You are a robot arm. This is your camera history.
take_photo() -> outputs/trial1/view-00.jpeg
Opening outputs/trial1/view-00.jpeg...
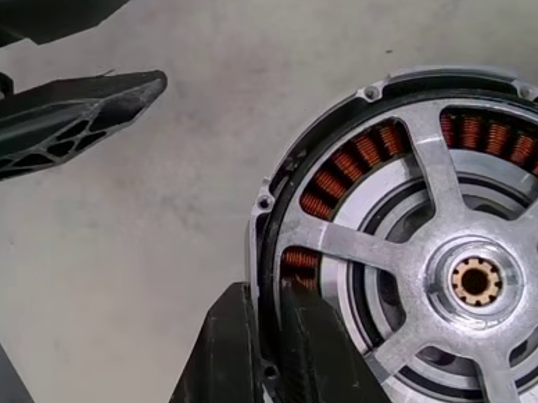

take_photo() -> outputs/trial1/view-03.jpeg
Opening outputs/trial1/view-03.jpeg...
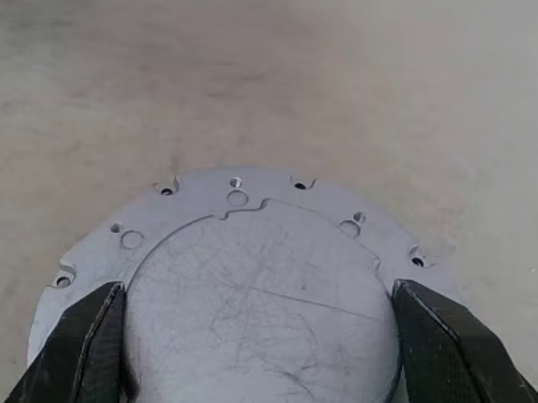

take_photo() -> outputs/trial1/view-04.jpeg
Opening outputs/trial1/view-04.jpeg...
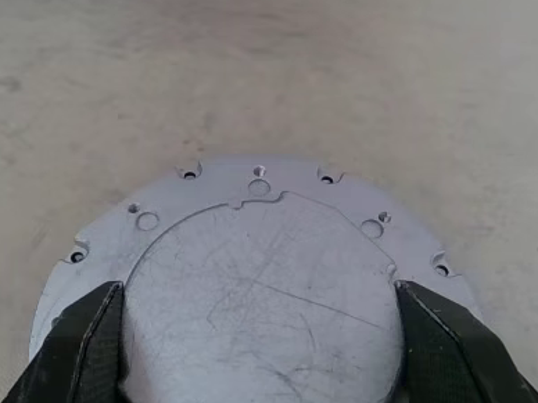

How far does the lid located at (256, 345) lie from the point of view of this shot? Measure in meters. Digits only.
0.099
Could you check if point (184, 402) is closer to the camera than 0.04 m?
No.
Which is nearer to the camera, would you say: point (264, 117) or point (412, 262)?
point (412, 262)
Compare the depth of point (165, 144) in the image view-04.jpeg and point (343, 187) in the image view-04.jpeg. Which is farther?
point (165, 144) in the image view-04.jpeg
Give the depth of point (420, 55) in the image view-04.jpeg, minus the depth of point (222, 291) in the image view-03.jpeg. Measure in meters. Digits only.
0.105
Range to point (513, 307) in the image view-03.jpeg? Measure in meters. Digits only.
0.160
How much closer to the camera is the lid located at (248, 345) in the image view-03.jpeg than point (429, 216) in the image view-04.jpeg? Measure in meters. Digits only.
0.065
